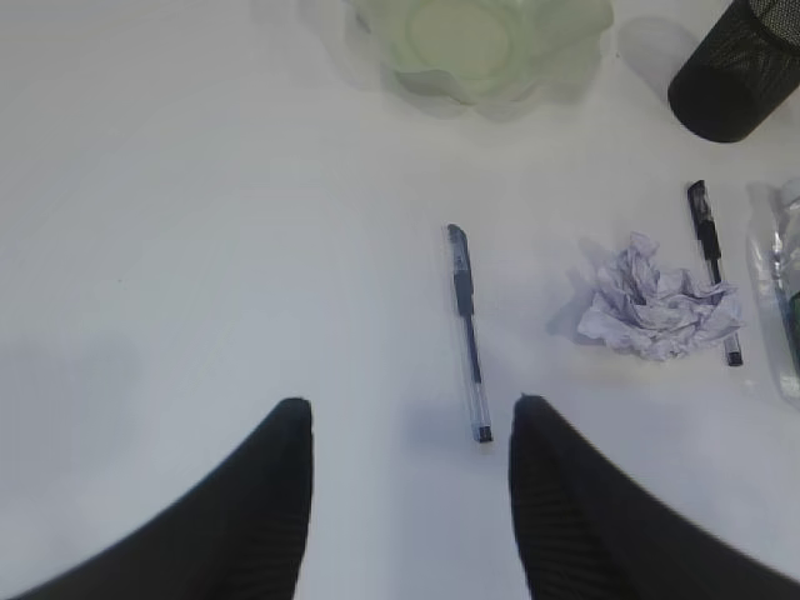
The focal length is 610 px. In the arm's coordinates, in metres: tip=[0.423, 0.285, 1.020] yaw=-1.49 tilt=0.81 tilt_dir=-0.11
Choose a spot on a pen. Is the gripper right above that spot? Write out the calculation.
Pen: pixel (463, 268)
Going straight down, the gripper lands at: (318, 516)
Gap right in the picture: about 0.088 m
Gap up in the picture: about 0.160 m
Picture right, in the arm's axes = (cos(yaw), sin(yaw)) = (cos(-1.49), sin(-1.49)) = (0.081, -0.997)
Picture up, in the arm's axes = (-sin(yaw), cos(yaw)) = (0.997, 0.081)
Move = gap right * picture right + gap up * picture up = 0.088 * (0.081, -0.997) + 0.160 * (0.997, 0.081) = (0.167, -0.075) m
New position = tip + move = (0.423, 0.285) + (0.167, -0.075) = (0.590, 0.210) m
Distance to move = sqrt(0.167^2 + (-0.075)^2) = 0.183 m
Lined up (within 0.02 m)? 0.183 >= 0.02, so no
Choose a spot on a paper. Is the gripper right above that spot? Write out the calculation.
Paper: pixel (659, 315)
Going straight down, the gripper lands at: (318, 516)
Gap right in the picture: about 0.212 m
Gap up in the picture: about 0.125 m
Picture right, in the arm's axes = (cos(yaw), sin(yaw)) = (cos(-1.49), sin(-1.49)) = (0.081, -0.997)
Picture up, in the arm's axes = (-sin(yaw), cos(yaw)) = (0.997, 0.081)
Move = gap right * picture right + gap up * picture up = 0.212 * (0.081, -0.997) + 0.125 * (0.997, 0.081) = (0.142, -0.201) m
New position = tip + move = (0.423, 0.285) + (0.142, -0.201) = (0.565, 0.084) m
Distance to move = sqrt(0.142^2 + (-0.201)^2) = 0.246 m
Lined up (within 0.02 m)? 0.246 >= 0.02, so no
